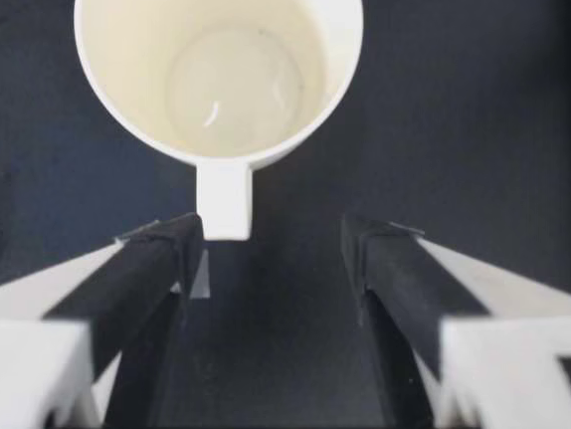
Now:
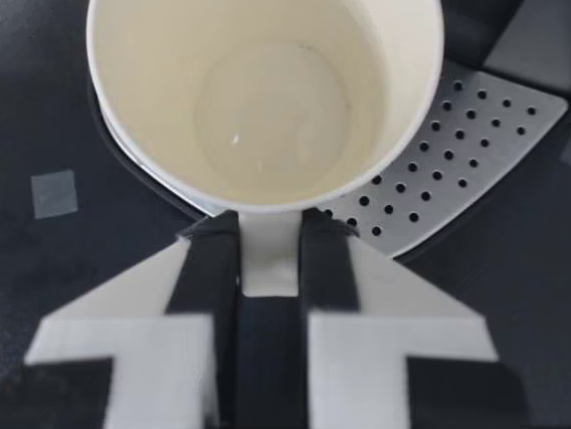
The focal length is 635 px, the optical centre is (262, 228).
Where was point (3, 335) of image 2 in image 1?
out of view
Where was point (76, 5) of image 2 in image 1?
out of view
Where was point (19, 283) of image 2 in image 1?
out of view
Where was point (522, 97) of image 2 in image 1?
out of view
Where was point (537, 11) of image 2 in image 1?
out of view
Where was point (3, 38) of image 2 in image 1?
out of view
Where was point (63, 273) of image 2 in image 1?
out of view
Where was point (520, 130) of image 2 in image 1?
out of view
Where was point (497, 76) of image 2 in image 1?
out of view
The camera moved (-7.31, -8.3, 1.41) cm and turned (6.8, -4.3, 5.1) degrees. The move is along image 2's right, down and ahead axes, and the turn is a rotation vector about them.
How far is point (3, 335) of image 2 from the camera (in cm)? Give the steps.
Match in image 1: out of view, so can't triangulate
Depth ≈ 26.6 cm
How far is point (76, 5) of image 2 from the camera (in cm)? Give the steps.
Match in image 1: out of view, so can't triangulate
Depth ≈ 28.6 cm
